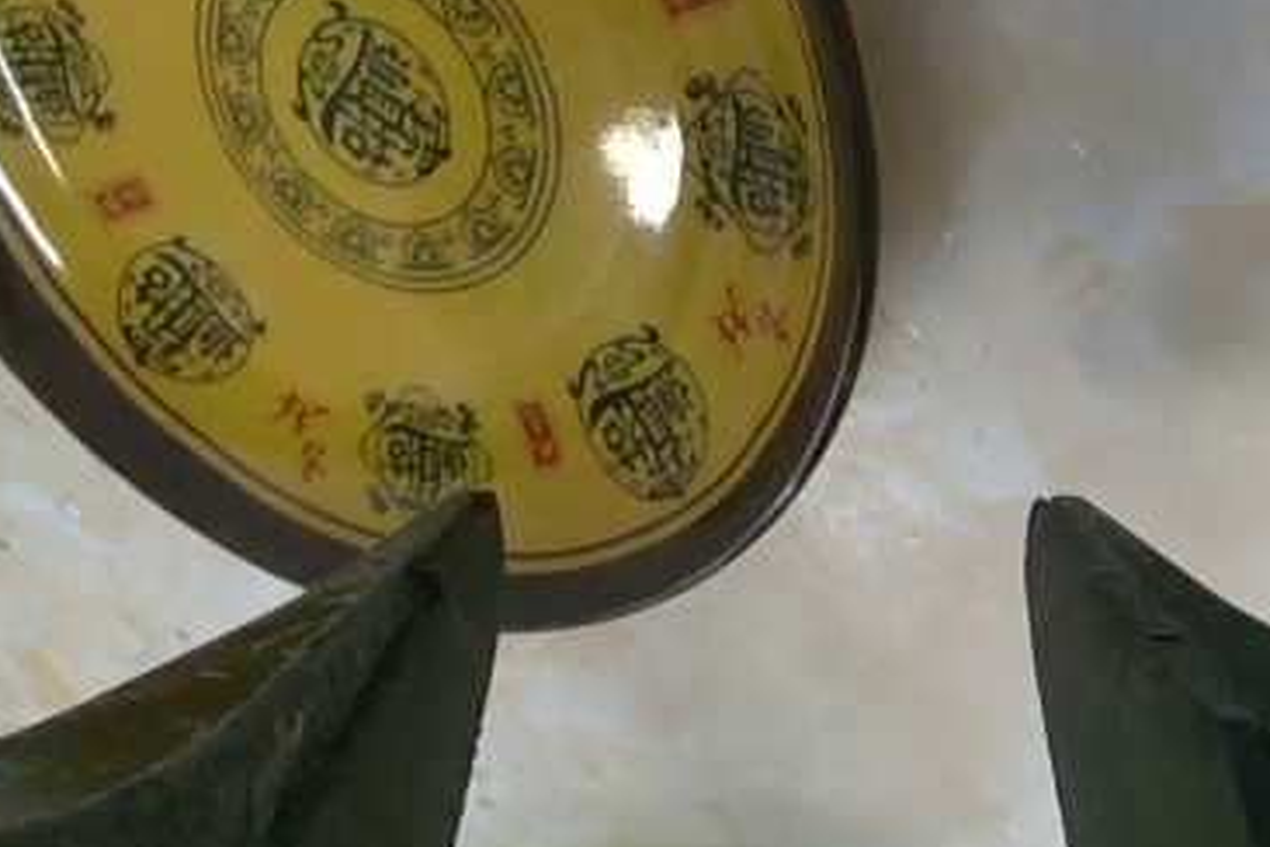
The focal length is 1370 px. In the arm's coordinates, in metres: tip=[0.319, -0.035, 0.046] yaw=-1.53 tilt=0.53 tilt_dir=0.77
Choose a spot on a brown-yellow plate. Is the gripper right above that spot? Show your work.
Brown-yellow plate: pixel (348, 74)
Going straight down, the gripper lands at: (839, 407)
Offset right in the image ≈ -0.070 m
Offset up in the image ≈ 0.033 m
Image right, in the arm's axes = (cos(yaw), sin(yaw)) = (cos(-1.53), sin(-1.53)) = (0.041, -0.999)
Image up, in the arm's axes = (-sin(yaw), cos(yaw)) = (0.999, 0.041)
Move = offset right × image right + offset up × image up = -0.070 × (0.041, -0.999) + 0.033 × (0.999, 0.041) = (0.030, 0.071) m
New position = tip + move = (0.319, -0.035) + (0.030, 0.071) = (0.349, 0.036) m
Length of the move = √(0.030² + 0.071²) = 0.077 m
Lined up (within 0.02 m)? 0.077 ≥ 0.02, so no
